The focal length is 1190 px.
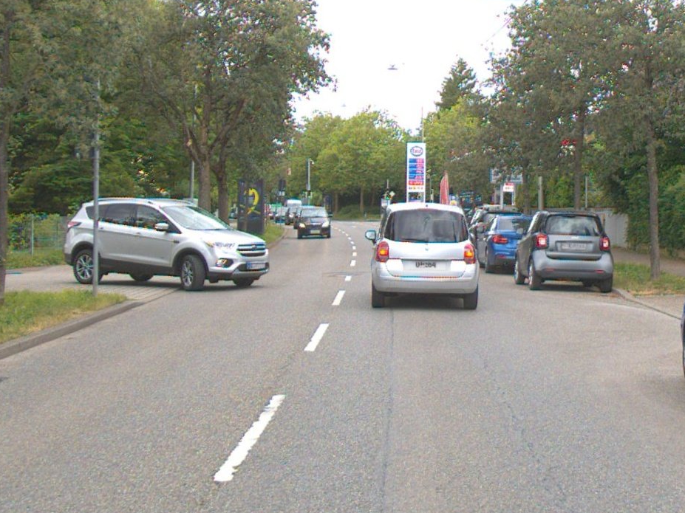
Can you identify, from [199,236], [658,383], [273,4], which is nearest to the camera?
[658,383]

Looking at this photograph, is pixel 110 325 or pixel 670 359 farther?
pixel 110 325

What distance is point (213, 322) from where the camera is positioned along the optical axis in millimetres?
16638

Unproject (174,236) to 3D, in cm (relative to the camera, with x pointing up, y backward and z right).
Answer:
(38, -2376, -325)

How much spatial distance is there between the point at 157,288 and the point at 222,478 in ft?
54.9

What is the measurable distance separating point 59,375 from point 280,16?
99.3 feet

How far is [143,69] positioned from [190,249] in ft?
65.7

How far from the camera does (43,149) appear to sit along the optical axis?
38.7 m

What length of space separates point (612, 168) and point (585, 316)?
17616mm

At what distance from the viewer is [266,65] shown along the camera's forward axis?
1648 inches

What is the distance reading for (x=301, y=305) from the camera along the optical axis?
1878 cm

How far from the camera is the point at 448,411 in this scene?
884cm

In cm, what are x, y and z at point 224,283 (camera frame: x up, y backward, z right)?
(-53, -2559, -246)

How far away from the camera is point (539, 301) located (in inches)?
781

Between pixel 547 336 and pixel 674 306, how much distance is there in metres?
5.53

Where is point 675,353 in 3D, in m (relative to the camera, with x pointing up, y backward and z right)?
(-1.02, -12.76, 3.62)

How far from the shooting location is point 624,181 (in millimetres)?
39805

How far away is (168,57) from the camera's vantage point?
43.6 m

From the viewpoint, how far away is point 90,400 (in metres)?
9.95

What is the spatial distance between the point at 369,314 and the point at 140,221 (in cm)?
882

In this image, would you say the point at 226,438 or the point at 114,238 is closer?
the point at 226,438

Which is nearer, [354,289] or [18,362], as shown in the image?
[18,362]

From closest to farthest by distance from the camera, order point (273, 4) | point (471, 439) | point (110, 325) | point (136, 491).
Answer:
point (136, 491)
point (471, 439)
point (110, 325)
point (273, 4)
